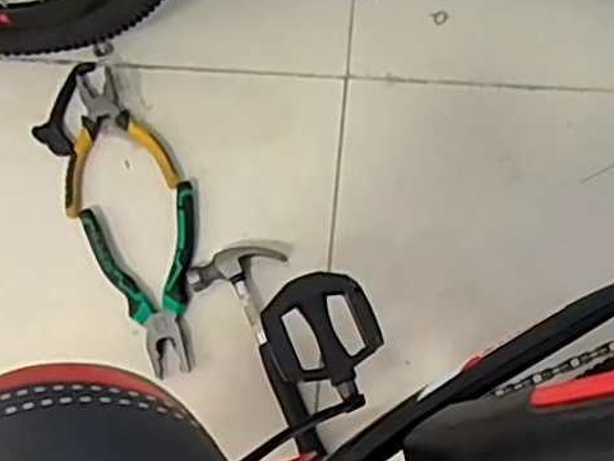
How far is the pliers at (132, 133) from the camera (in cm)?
82.9
